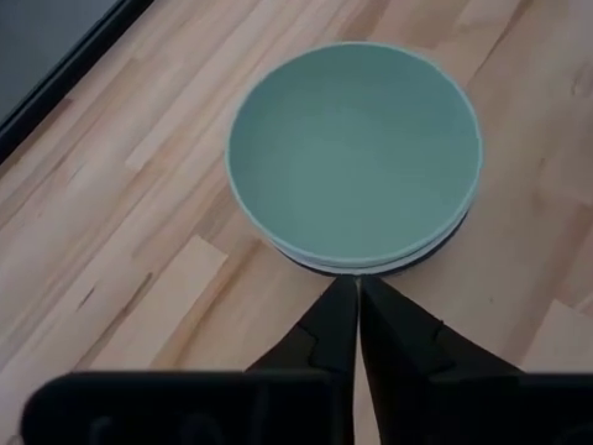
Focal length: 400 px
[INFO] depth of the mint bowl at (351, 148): 28.2 cm
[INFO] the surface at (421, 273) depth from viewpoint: 30.6 cm
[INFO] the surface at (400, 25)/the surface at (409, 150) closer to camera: The surface at (409, 150)
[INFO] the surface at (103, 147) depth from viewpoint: 43.5 cm
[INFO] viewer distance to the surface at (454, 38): 37.8 cm
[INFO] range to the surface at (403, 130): 27.1 cm
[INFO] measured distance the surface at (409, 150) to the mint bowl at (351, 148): 4.1 cm
